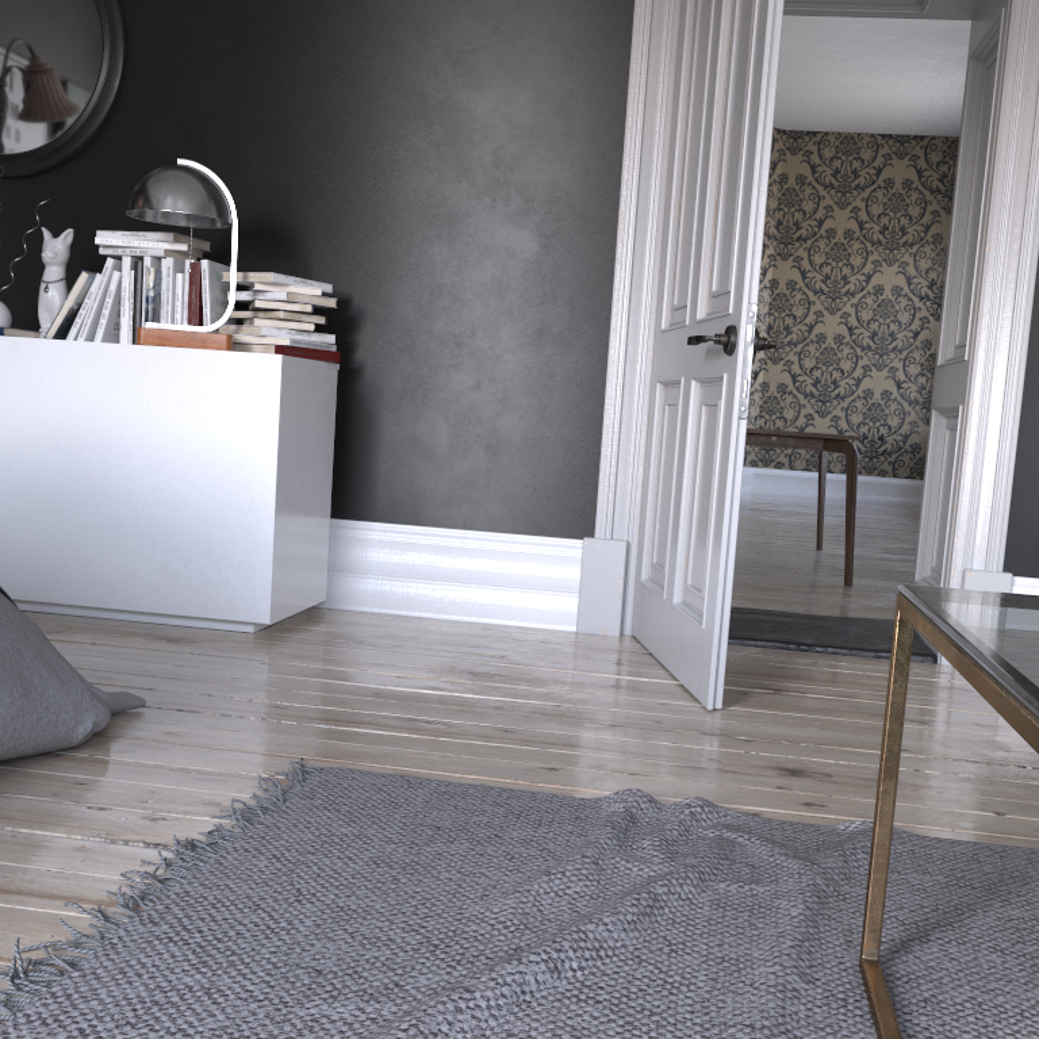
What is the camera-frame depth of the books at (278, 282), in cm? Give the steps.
Edges: (237, 276), (332, 287)
Actual size across the view ≈ 32.5 cm
Apparent size = √((332 − 237)² + (287 − 276)²) = 96 px
Focal length ≈ 1200 px
Distance = focal length × actual size ÷ apparent size = 1200 × 32.5 ÷ 96 = 406.2 cm
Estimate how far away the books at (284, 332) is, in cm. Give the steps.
Edges: (220, 331), (335, 336)
Actual size across the view ≈ 39.1 cm
Apparent size = √((335 − 220)² + (336 − 331)²) = 115 px
Distance = focal length × actual size ÷ apparent size = 1200 × 39.1 ÷ 115 = 408.0 cm
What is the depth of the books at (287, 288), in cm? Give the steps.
Edges: (251, 286), (325, 291)
Actual size across the view ≈ 25.1 cm
Apparent size = √((325 − 251)² + (291 − 286)²) = 74 px
Distance = focal length × actual size ÷ apparent size = 1200 × 25.1 ÷ 74 = 407.0 cm
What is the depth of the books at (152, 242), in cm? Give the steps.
Edges: (95, 238), (210, 243)
Actual size across the view ≈ 39.8 cm
Apparent size = √((210 − 95)² + (243 − 238)²) = 115 px
Distance = focal length × actual size ÷ apparent size = 1200 × 39.8 ÷ 115 = 415.3 cm
